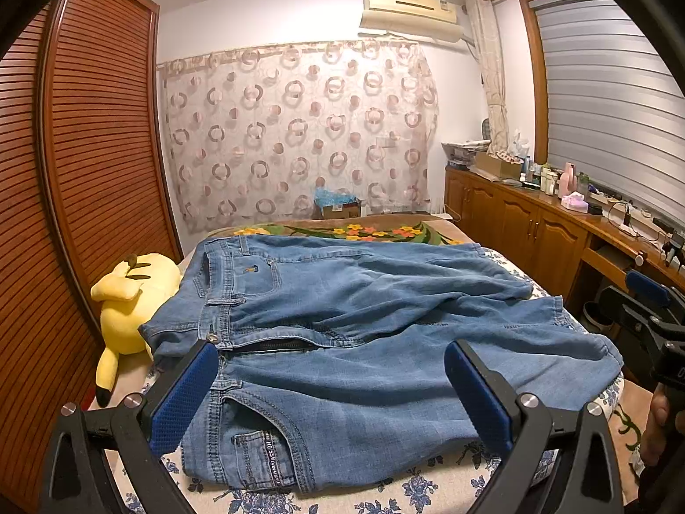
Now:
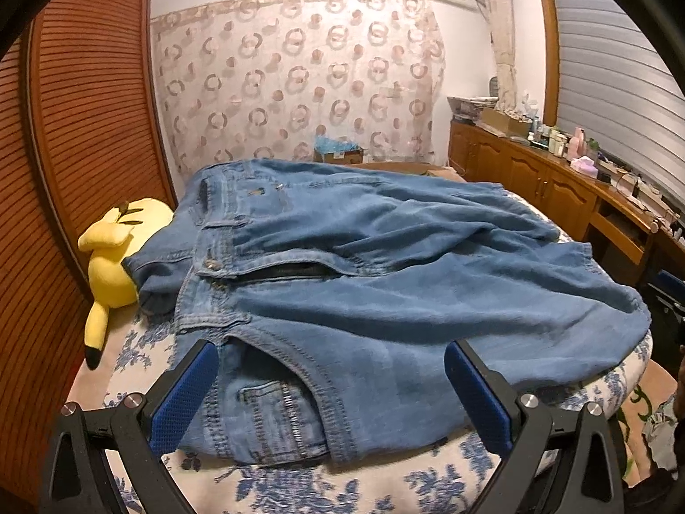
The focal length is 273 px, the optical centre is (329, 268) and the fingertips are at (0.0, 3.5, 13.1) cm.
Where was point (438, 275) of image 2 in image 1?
[401, 345]
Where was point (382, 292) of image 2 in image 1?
[350, 363]
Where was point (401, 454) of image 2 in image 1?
[351, 489]
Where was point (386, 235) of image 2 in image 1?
[358, 311]
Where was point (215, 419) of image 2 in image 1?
[215, 456]
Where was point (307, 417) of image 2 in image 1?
[282, 457]
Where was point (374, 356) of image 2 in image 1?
[333, 416]
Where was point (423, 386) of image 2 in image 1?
[369, 439]
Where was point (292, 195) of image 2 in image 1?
[282, 270]
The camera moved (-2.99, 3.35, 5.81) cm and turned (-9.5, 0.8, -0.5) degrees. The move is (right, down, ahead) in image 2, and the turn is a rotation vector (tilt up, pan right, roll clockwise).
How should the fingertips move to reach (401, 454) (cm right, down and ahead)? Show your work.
Match in image 1: (351, 489)
Lens distortion: too large to triangulate
Depth ≈ 14.0 cm
Right of the camera ≈ 4.6 cm
Down from the camera ≈ 11.9 cm
Offset = (right, down, depth) - fingertips = (4.6, 11.9, 14.0) - (0.0, 3.5, 13.1) = (4.6, 8.4, 0.9) cm
Would the fingertips close on that exact spot? no
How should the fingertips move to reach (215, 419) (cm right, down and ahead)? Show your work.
Match in image 1: (215, 456)
Lens distortion: too large to triangulate
Depth ≈ 14.5 cm
Right of the camera ≈ -7.3 cm
Down from the camera ≈ 9.7 cm
Offset = (right, down, depth) - fingertips = (-7.3, 9.7, 14.5) - (0.0, 3.5, 13.1) = (-7.3, 6.2, 1.4) cm
Would the fingertips close on that exact spot? no
